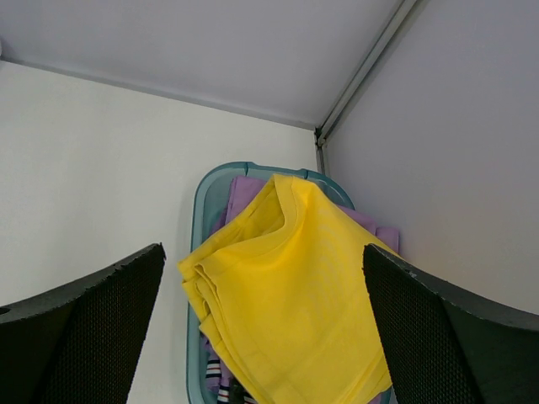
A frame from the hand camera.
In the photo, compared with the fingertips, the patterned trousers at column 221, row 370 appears lower.
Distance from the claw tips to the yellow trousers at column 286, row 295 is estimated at 277 mm.
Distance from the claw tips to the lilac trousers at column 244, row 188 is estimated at 341 mm.
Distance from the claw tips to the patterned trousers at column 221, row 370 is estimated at 302 mm.
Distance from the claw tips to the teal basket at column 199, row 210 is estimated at 306 mm.
